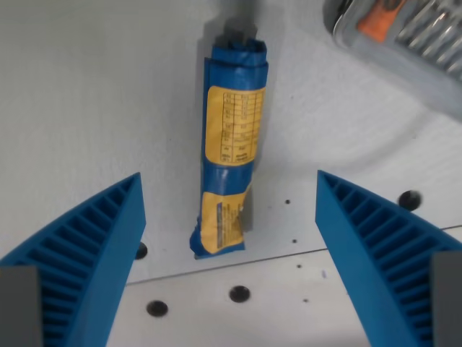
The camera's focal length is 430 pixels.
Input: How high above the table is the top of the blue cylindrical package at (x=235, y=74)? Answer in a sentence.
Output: The top of the blue cylindrical package at (x=235, y=74) is 0.034m above the table.
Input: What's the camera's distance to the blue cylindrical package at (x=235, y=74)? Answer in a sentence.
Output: Measured from the camera, the blue cylindrical package at (x=235, y=74) is 0.248m away.
